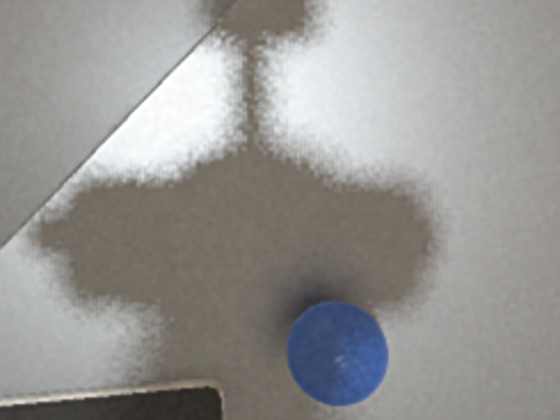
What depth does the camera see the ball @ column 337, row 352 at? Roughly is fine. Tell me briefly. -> Roughly 370 mm from the viewpoint.
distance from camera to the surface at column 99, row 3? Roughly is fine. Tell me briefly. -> About 971 mm.
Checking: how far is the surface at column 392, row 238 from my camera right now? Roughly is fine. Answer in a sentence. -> The camera is 418 mm from the surface at column 392, row 238.
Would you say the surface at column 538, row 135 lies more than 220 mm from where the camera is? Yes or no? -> yes
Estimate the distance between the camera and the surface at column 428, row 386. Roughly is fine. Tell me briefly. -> About 438 mm.
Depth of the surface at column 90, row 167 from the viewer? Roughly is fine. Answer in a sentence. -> It's about 392 mm away.
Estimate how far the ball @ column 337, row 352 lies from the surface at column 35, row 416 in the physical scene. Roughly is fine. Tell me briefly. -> 184 mm or so.
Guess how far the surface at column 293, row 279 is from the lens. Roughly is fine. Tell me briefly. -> Around 417 mm.
